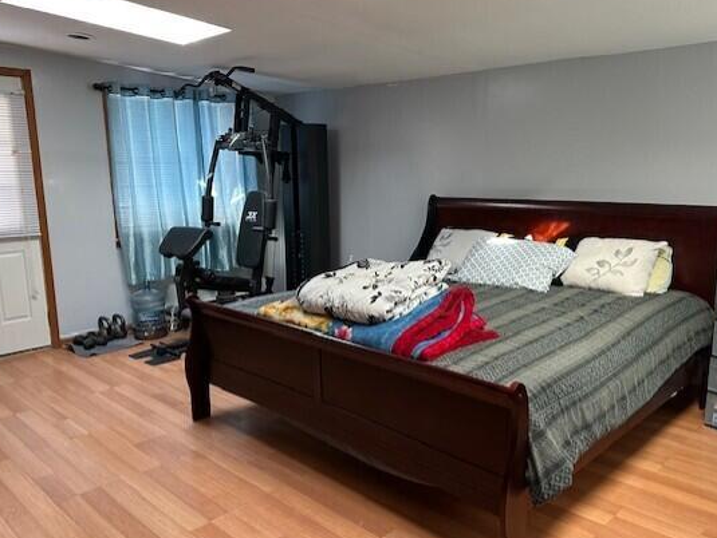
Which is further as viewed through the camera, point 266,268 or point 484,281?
point 266,268

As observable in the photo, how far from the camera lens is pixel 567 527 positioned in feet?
7.14

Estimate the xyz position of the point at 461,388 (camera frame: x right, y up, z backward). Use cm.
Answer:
(35, -40, -191)

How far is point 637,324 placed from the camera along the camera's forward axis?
8.72 feet

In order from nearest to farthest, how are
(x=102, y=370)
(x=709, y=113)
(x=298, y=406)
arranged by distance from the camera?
1. (x=298, y=406)
2. (x=709, y=113)
3. (x=102, y=370)

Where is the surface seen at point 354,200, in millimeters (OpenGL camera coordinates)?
(-36, 632, -5257)

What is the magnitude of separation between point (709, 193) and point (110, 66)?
4347 millimetres

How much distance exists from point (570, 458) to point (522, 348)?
1.56 feet

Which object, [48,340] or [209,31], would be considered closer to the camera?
[209,31]

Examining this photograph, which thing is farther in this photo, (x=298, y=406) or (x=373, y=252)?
(x=373, y=252)

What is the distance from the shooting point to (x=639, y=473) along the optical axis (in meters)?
2.57

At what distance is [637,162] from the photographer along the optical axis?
3.52m

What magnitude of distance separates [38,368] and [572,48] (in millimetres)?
4145

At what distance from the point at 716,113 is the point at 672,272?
0.92 m

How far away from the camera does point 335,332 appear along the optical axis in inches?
95.1

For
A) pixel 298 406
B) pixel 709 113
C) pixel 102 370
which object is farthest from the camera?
pixel 102 370

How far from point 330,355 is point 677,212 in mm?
2314

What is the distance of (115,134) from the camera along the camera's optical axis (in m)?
4.60

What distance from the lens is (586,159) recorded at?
3742 millimetres

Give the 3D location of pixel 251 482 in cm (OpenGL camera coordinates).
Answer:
(-48, -96, -254)

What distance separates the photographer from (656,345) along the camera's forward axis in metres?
2.63

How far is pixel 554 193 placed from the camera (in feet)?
12.9

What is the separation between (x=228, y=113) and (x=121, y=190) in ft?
4.11
